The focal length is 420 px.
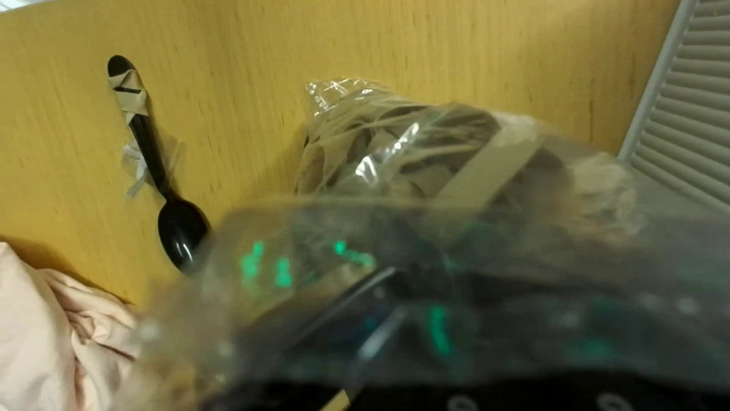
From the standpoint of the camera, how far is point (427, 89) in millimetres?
248

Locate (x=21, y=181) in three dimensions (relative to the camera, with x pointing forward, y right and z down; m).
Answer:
(0.323, -0.264, -0.019)

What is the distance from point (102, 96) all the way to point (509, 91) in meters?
0.27

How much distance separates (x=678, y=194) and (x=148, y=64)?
0.30 meters

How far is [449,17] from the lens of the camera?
233mm

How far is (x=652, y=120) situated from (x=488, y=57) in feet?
0.29

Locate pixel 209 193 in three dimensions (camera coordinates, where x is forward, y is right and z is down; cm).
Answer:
(29.8, -11.0, -0.9)

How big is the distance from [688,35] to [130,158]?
0.33m

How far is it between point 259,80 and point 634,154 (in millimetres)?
219

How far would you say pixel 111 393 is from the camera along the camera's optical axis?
0.969 ft

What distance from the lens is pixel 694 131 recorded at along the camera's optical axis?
0.18m

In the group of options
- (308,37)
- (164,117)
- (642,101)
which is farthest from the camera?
(164,117)

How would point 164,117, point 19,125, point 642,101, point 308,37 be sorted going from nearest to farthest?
point 642,101
point 308,37
point 164,117
point 19,125

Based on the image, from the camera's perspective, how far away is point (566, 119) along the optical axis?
0.24 metres

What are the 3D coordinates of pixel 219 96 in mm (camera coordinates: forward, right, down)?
(272, -94, -71)

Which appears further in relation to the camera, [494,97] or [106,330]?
[106,330]

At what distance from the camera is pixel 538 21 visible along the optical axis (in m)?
0.23

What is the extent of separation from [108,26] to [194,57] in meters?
0.06

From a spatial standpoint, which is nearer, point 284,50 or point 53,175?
point 284,50

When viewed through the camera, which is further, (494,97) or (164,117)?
(164,117)

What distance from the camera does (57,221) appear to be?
0.33 meters

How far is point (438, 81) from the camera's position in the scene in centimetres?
24.6

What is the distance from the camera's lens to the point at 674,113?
19.4cm
